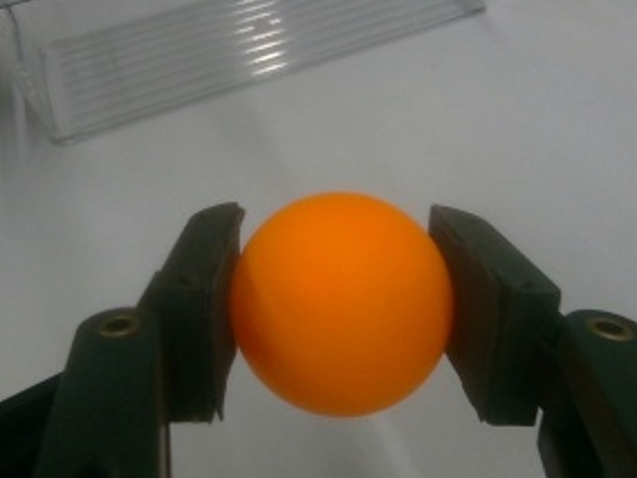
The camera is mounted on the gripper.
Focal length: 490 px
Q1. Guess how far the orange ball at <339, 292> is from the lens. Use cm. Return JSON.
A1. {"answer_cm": 7.5}

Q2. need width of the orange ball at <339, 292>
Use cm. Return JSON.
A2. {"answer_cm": 3.7}

